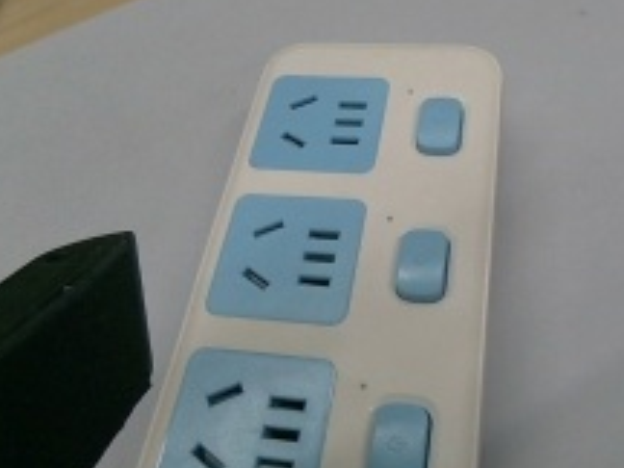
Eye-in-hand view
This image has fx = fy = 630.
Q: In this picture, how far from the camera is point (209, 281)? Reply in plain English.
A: Point (209, 281) lies at roughly 0.156 m from the camera.
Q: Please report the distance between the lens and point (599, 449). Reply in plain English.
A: Along the camera's viewing axis, point (599, 449) is 0.140 m out.
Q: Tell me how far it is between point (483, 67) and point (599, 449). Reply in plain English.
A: Taking depth into account, point (483, 67) and point (599, 449) are 0.105 m apart.
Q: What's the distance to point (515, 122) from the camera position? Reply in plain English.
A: The z-distance from the camera to point (515, 122) is 0.195 m.
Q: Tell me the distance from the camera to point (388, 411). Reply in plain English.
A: The camera's distance to point (388, 411) comes out to 0.127 m.
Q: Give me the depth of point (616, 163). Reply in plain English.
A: From the viewpoint of this photo, point (616, 163) is 0.179 m away.
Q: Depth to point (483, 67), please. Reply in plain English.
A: Point (483, 67) sits 0.171 m from the camera.
